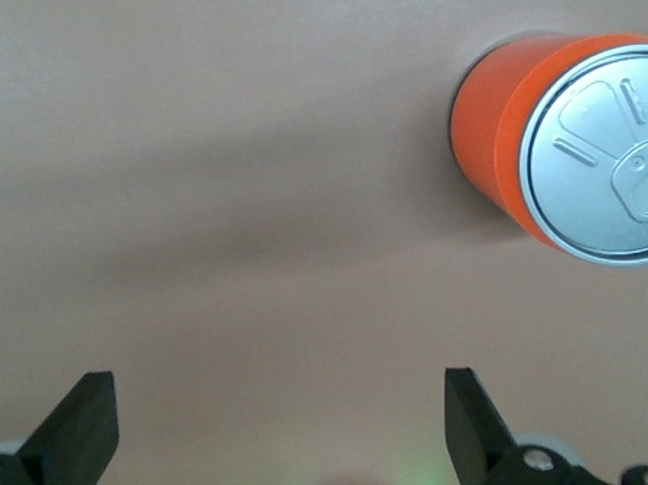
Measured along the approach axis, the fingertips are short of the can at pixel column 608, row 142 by 242mm.
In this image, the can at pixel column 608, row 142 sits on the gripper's right.
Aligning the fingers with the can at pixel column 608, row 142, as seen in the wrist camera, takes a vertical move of 55mm up.
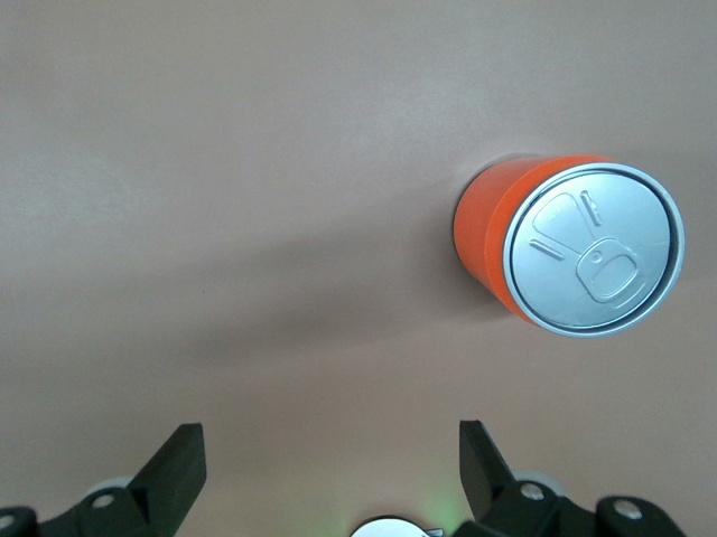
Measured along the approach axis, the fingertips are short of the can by 236mm.
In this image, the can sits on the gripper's right.
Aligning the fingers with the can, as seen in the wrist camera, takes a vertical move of 62mm up.
